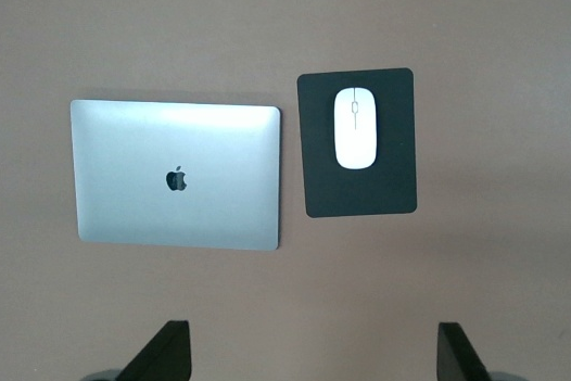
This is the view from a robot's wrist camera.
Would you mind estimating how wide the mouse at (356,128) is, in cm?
Around 5.7 cm
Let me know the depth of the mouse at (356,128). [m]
Around 0.585 m
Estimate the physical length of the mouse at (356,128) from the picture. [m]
Around 0.113 m
